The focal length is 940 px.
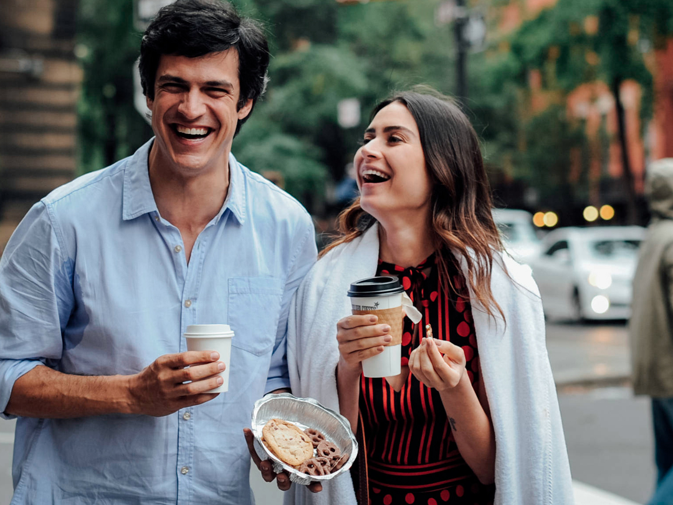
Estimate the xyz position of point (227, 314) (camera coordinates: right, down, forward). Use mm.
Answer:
(-289, 165, 2484)

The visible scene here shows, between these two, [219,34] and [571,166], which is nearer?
[219,34]

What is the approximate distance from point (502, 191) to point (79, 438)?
4362cm

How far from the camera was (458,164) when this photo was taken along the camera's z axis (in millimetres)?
2833

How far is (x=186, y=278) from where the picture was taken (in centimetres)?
245

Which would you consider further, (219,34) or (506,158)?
(506,158)

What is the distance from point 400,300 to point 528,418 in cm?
53

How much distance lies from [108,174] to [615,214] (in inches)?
1435

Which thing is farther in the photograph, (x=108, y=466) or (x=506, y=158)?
(x=506, y=158)

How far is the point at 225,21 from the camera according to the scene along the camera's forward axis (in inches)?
95.4

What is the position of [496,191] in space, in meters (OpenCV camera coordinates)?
(0.69, -0.26, 4.11)

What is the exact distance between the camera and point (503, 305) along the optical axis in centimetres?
272

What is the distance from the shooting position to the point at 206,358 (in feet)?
6.86

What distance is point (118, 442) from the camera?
93.4 inches

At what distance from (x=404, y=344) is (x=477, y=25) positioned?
11.9 m

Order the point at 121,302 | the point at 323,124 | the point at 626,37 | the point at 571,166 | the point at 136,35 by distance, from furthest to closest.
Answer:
1. the point at 571,166
2. the point at 323,124
3. the point at 626,37
4. the point at 136,35
5. the point at 121,302

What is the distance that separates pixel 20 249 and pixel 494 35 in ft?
122

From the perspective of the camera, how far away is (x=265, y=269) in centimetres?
260

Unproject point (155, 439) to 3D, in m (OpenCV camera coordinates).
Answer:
(-0.46, 0.48, 2.37)

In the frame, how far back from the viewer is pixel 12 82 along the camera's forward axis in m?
18.9

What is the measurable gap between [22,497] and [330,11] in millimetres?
25338

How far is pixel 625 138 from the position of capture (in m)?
29.4

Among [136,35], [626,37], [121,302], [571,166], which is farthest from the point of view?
[571,166]
